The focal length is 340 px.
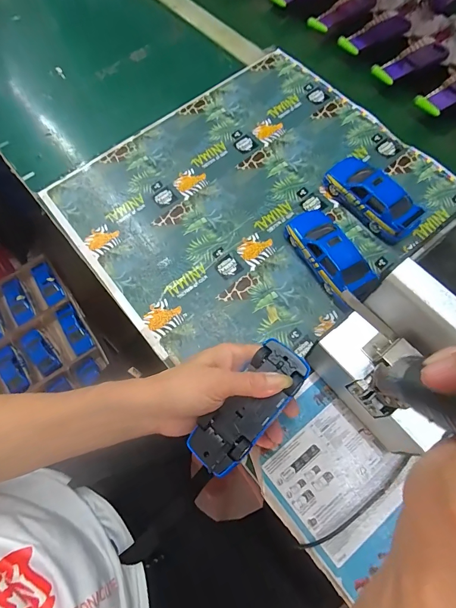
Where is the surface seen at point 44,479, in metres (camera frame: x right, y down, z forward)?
(-0.235, 0.224, 0.438)

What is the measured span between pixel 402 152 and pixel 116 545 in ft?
2.118

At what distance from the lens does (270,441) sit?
33.0cm

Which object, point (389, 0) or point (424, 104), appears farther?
point (389, 0)

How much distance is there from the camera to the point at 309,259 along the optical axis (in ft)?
1.331

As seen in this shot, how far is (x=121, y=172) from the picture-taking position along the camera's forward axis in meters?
0.496

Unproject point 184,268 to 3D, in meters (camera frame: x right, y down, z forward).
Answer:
(-0.055, -0.045, 0.433)

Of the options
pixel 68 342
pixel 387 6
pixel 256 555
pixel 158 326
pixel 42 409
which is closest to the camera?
pixel 42 409

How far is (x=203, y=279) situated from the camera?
0.427 metres

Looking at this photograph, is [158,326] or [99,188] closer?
[158,326]

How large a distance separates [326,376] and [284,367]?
0.083 meters

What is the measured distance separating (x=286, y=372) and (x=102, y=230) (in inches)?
12.18

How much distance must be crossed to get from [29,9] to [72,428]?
83.4cm

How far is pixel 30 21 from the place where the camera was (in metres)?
0.687

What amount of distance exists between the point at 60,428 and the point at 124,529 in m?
0.214

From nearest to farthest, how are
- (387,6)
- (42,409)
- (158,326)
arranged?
(42,409) → (158,326) → (387,6)

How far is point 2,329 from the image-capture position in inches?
33.33

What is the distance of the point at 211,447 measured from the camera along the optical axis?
1.013 feet

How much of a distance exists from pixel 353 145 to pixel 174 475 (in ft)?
1.829

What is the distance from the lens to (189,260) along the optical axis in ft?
1.430

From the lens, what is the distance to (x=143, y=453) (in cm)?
51.5

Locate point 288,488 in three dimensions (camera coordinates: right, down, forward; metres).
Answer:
(0.060, 0.183, 0.340)

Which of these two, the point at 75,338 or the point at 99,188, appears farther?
the point at 75,338
